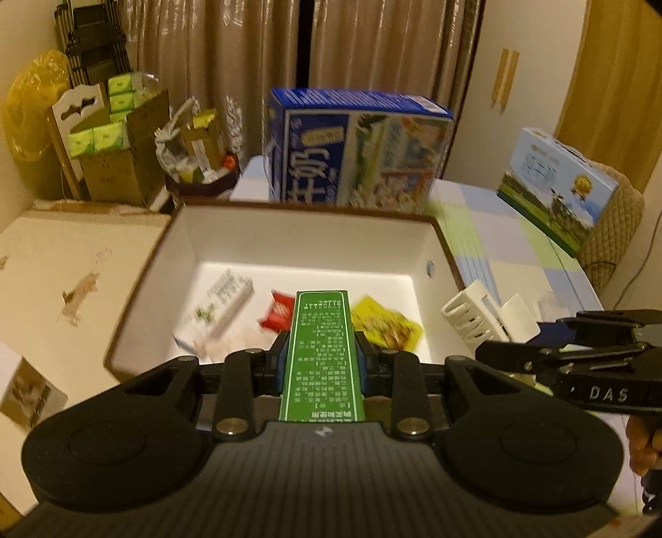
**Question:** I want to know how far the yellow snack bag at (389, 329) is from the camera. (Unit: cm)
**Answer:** 37.7cm

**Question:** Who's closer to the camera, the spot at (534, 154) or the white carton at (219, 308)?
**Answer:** the white carton at (219, 308)

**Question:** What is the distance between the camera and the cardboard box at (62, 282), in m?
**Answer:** 0.702m

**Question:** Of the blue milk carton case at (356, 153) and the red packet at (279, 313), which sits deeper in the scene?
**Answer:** the blue milk carton case

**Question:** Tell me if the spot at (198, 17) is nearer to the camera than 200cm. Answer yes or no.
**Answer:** yes

